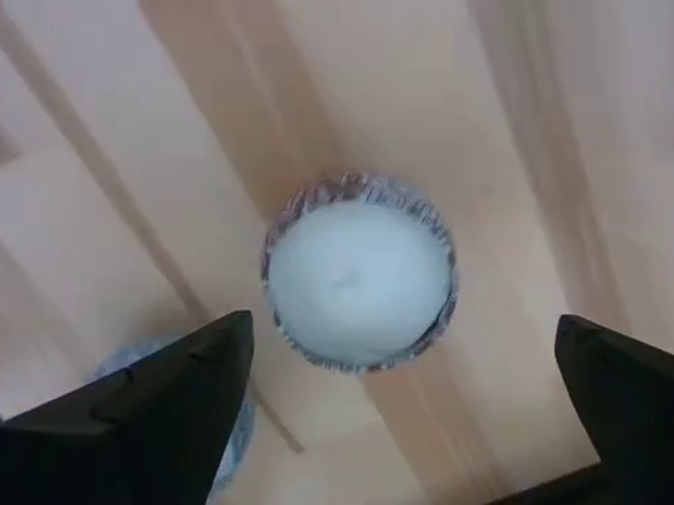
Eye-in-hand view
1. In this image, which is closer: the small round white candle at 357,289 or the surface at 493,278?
The small round white candle at 357,289
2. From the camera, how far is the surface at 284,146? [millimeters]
Around 154 mm
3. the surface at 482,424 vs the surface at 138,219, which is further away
The surface at 482,424
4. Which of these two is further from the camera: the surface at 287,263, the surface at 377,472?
The surface at 377,472
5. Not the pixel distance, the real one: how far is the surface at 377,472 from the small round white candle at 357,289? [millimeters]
Around 120 mm
